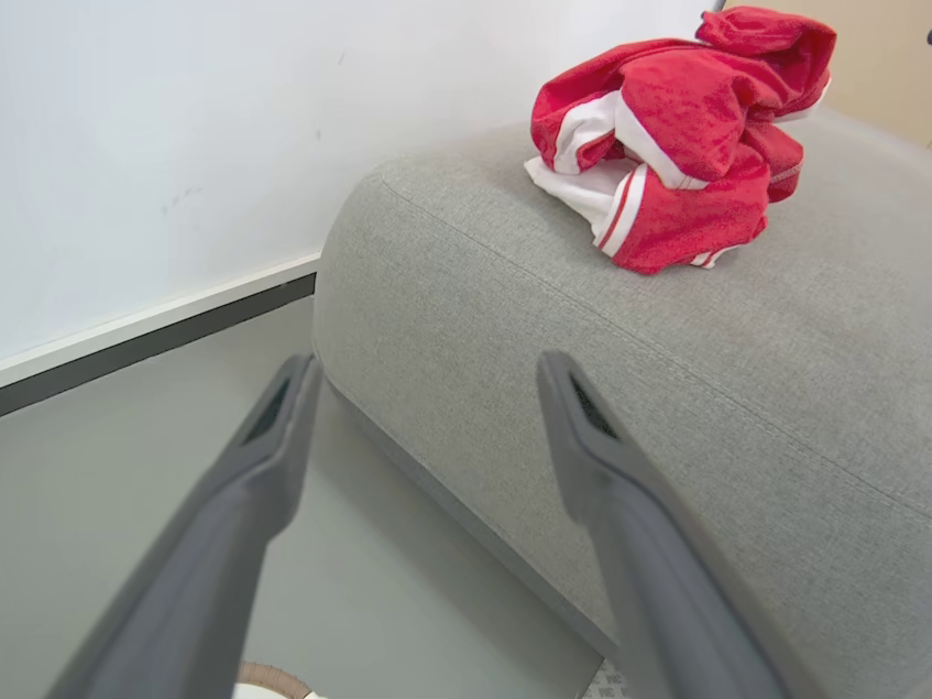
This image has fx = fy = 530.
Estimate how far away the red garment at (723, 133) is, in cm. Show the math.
Real size ≈ 19.3 cm
Edge pixels: (558, 196), (820, 97)
Size in pixels = √((820 − 558)² + (196 − 97)²) = 280 px
Depth = focal length × real size / size in pixels = 530 × 19.3 / 280 = 36.5 cm
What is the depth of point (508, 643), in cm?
50.2
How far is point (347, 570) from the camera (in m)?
0.528
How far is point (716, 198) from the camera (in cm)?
35.8
